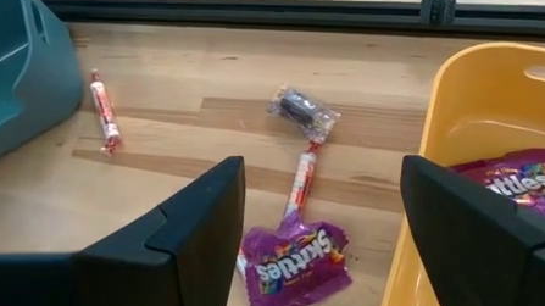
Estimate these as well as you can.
Seen from the wrist camera, if the arm fetches the pink stick at pixel 105,110 and brings it back to the gripper's starting point, is the trip back a move to the left?
[A] no
[B] yes
Answer: A
In a mirrored, selfie-style preview of this shot, which way from the packet at pixel 296,260 is the pink stick at pixel 105,110: right or left?
[A] right
[B] left
Answer: A
If y coordinates were measured upward from the bottom edge of the photo, which of the pink stick at pixel 105,110 or the packet at pixel 296,260 would have the smaller y?
[A] the pink stick
[B] the packet
Answer: B
